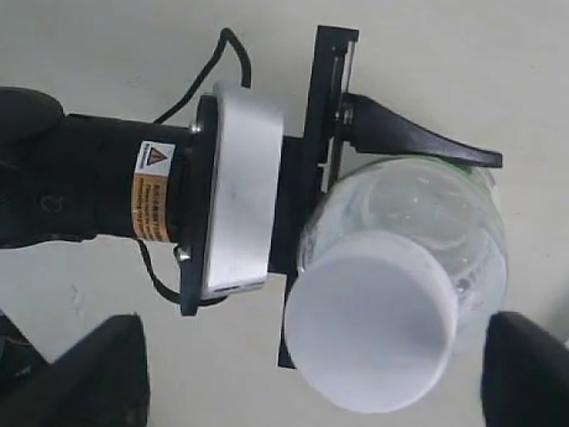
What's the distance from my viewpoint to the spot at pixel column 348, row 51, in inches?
Depth: 11.0 in.
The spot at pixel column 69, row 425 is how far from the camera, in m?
The depth is 0.089 m.
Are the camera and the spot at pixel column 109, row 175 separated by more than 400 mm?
No.
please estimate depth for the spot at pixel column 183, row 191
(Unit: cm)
Around 27.5 cm.
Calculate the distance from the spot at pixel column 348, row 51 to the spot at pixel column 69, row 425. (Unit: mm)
Best guess: 227 mm.
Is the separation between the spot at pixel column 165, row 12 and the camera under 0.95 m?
Yes.
